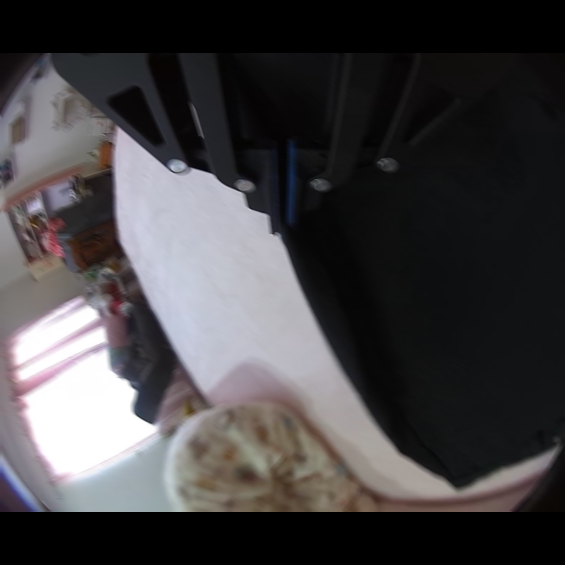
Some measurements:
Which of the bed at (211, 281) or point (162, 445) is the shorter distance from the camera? the bed at (211, 281)
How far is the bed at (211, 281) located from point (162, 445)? 1.968 m
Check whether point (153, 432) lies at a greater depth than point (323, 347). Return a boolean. true
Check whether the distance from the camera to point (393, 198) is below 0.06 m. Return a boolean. false
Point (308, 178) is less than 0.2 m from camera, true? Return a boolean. true
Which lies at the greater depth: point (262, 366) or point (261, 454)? point (262, 366)
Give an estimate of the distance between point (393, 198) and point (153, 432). 2.181 m
